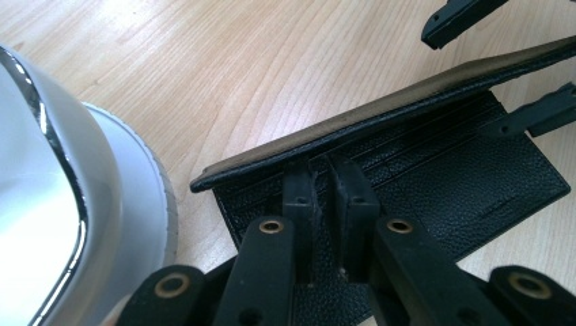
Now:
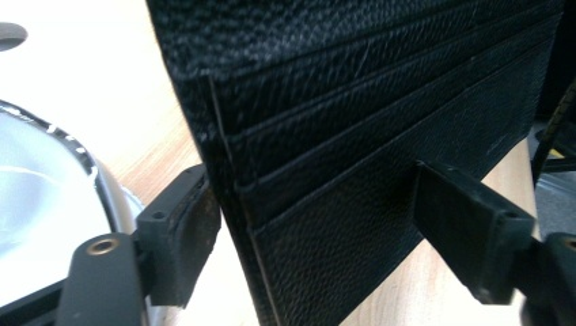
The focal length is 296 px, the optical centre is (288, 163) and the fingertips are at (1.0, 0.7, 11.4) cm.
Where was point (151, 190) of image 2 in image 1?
[157, 128]
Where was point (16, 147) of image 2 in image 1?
out of view
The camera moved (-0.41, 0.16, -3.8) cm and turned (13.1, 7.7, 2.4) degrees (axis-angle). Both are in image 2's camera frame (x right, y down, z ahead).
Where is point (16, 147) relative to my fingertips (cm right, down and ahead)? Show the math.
In image 1: out of view, so can't triangulate
Depth ≈ 13.9 cm
Right of the camera = (x - centre x) · depth / focal length = (16 - 288) · 13.9 / 296 = -12.8 cm
Down from the camera = (y - centre y) · depth / focal length = (147 - 163) · 13.9 / 296 = -0.8 cm
Offset = (right, down, depth) - fingertips = (-12.8, -0.8, 13.9) - (1.0, 0.7, 11.4) = (-13.8, -1.5, 2.5) cm
Between the fingers? no
